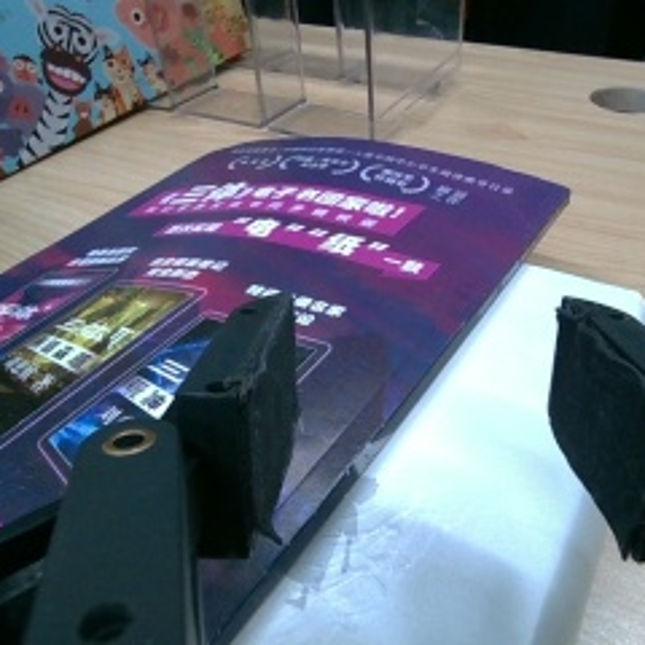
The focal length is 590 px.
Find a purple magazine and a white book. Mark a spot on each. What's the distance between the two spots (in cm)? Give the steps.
Purple magazine: at (213, 283), depth ≈ 18.3 cm
White book: at (479, 471), depth ≈ 13.7 cm
Offset across the image ≈ 8.9 cm
Depth offset = 18.3 − 13.7 = 4.6 cm
Distance = √(offset across the image² + depth offset²) = √(8.9² + 4.6²) = 10.0 cm
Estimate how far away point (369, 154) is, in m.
0.251
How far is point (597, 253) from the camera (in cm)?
26.8
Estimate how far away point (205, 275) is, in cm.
18.7
